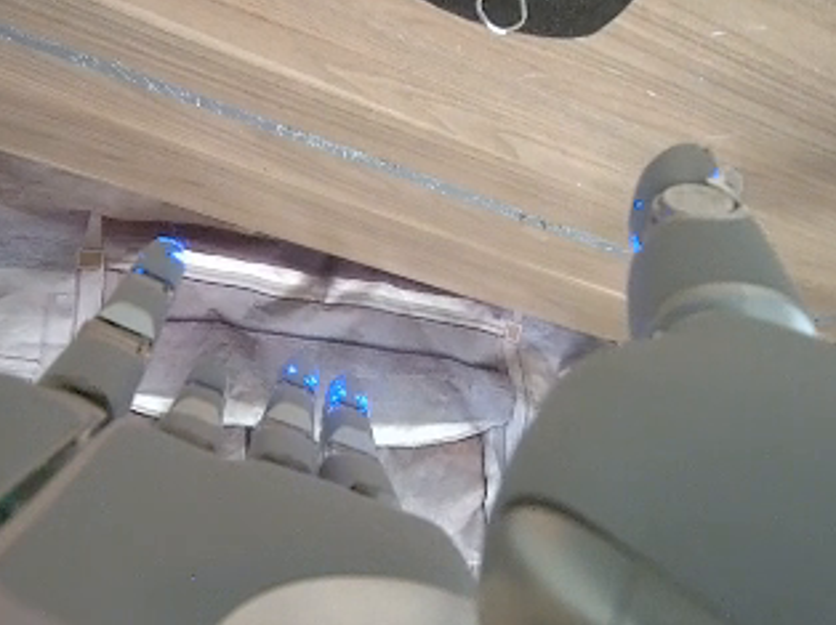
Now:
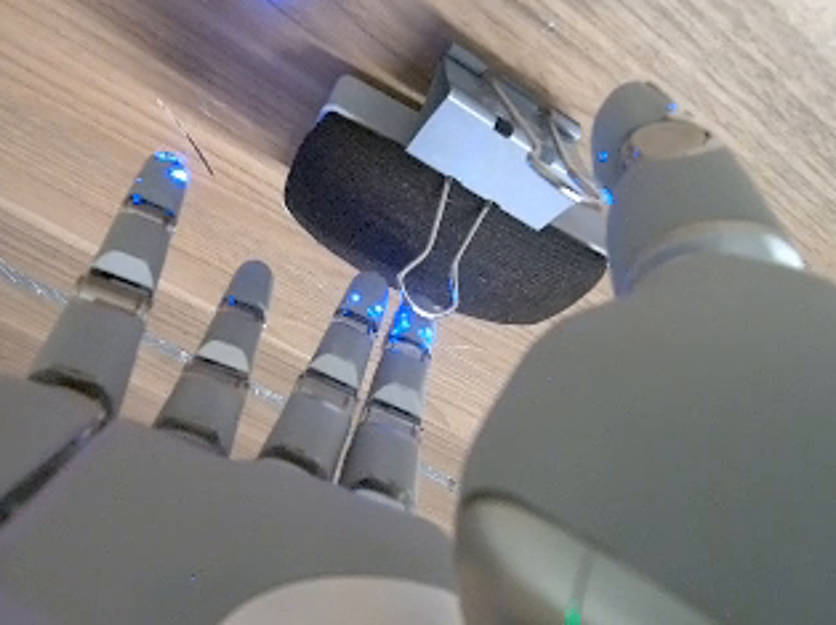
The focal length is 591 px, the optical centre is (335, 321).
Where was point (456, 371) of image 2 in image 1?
[525, 100]
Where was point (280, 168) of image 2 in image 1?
out of view
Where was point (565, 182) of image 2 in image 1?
out of view
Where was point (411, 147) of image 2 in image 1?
out of view
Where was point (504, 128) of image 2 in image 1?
out of view
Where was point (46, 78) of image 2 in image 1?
out of view
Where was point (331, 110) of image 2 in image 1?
out of view
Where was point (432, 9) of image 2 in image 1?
out of view
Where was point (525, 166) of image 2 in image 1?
out of view
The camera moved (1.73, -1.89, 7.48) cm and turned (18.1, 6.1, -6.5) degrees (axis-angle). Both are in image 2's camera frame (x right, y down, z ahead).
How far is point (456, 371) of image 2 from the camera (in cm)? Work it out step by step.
Same point in image 1: (525, 100)
Lens distortion: small, but non-square pixels can throw off triangulation
Depth by eye: about 33.2 cm
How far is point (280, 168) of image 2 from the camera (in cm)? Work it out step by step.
Same point in image 1: out of view, so can't triangulate
Depth by eye: about 24.0 cm
